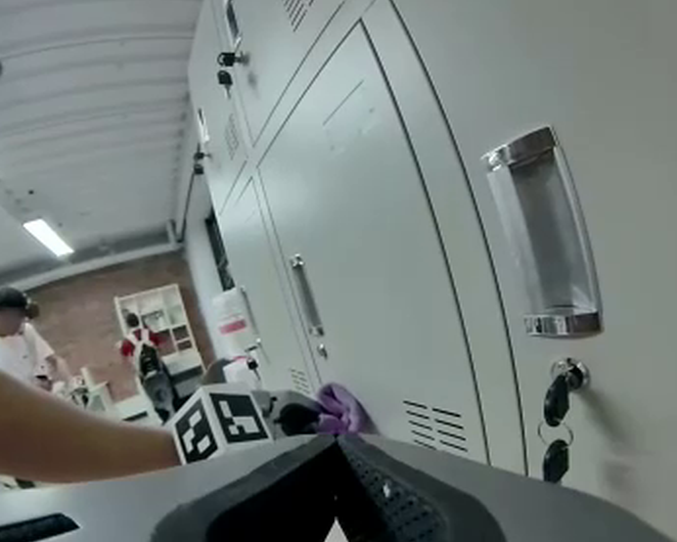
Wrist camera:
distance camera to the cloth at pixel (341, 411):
341 millimeters
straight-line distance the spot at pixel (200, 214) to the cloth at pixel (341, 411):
3886 millimeters
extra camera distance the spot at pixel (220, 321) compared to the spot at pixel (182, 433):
1546 millimeters
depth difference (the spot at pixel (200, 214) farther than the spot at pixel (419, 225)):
3449 millimeters
